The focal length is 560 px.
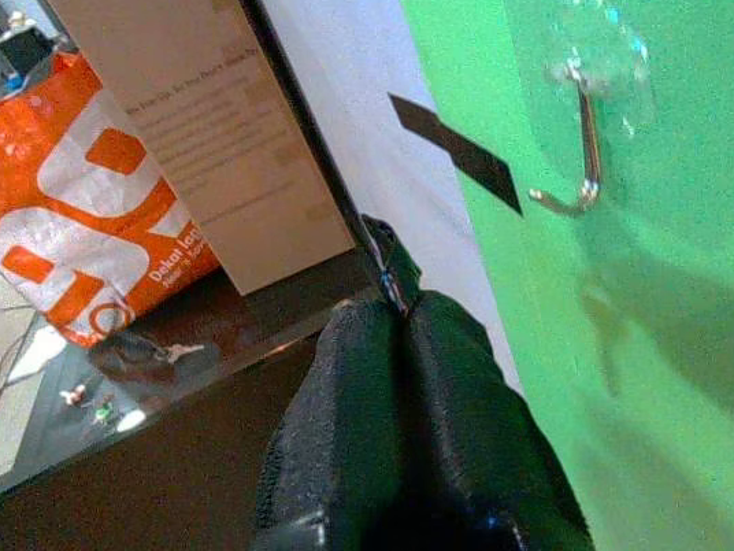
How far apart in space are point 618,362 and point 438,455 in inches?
3.99

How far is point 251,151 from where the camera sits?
583 mm

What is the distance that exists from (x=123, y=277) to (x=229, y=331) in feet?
0.567

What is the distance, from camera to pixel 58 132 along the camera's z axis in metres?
0.615

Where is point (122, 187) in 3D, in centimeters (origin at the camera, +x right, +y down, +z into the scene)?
(-29.5, -10.7, 65.3)

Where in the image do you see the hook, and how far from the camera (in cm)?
(590, 154), 10.7 cm

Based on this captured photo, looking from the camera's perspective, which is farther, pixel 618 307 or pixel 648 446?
pixel 648 446

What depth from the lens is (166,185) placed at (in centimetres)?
66.6

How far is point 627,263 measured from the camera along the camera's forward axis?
11.9 centimetres

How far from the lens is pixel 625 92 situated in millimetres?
91

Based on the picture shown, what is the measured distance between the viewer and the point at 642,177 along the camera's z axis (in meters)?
0.099

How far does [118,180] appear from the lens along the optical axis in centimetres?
65.0

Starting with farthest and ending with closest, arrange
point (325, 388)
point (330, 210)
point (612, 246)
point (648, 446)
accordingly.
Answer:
point (330, 210), point (648, 446), point (612, 246), point (325, 388)

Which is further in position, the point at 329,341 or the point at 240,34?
the point at 240,34

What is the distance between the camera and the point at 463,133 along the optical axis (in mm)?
181

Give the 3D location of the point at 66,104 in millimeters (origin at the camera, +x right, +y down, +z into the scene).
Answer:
(-341, -194, 608)

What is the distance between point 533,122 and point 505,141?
0.078ft

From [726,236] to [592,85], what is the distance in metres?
0.033
